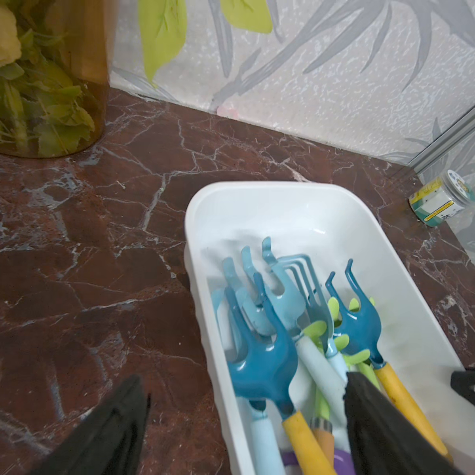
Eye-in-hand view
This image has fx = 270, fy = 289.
quick check: the yellow handle at (297, 437) left or right of the tool tip
Tell me briefly.
=> I'm going with right.
Is the gripper going to be short of the plant jar at (14, 60) even after moving 30 cm in the direction it points? (Y/N)
=> N
Q: in the gripper's own frame, how should the end effector translate to align with the plant jar at (14, 60)? Tell me briefly.
=> You'd go 16.9 cm left and 10.8 cm up.
